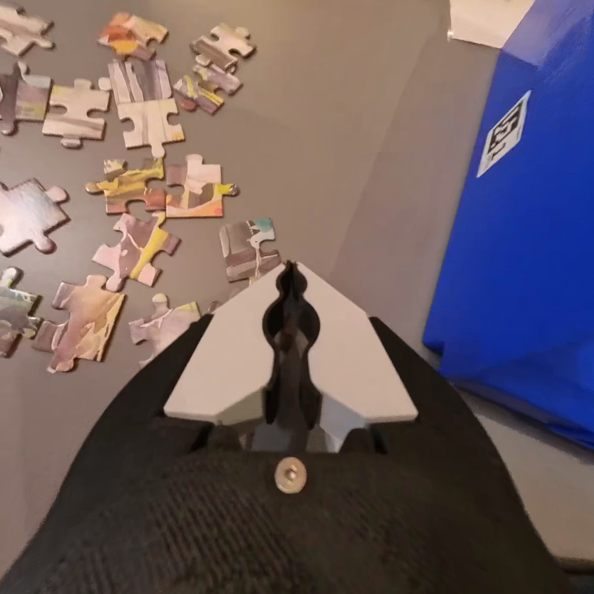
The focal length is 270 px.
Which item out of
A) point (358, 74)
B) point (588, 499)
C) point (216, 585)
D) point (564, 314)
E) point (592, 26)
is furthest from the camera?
point (358, 74)

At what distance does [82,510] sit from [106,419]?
1.8 cm

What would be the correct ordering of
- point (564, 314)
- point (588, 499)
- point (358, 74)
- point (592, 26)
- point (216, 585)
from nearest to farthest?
point (216, 585) < point (564, 314) < point (592, 26) < point (588, 499) < point (358, 74)

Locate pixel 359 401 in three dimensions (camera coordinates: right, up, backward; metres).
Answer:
(0.015, -0.025, -0.068)

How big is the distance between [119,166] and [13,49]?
0.333ft

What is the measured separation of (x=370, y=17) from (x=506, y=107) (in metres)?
0.133

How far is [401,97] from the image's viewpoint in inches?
7.76

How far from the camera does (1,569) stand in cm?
11.0

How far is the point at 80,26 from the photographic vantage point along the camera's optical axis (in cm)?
16.6

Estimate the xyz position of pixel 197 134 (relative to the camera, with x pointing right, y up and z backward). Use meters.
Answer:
(-0.062, 0.103, -0.164)

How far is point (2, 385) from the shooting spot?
12.2 cm

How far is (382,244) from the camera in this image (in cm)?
16.9

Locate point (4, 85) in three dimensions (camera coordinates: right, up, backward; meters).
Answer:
(-0.171, 0.124, -0.149)

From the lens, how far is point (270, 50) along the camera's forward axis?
18.7 cm

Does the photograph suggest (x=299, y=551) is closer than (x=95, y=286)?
Yes

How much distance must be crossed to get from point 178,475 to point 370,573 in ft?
0.113

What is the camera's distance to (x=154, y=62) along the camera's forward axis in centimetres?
16.9

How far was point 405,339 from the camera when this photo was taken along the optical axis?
15.9 centimetres

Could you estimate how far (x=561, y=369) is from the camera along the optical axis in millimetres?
144

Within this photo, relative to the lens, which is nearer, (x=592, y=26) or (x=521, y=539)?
(x=521, y=539)

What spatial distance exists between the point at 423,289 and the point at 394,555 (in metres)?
0.147

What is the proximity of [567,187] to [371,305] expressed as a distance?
0.304ft

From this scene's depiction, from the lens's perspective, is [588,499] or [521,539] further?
[588,499]
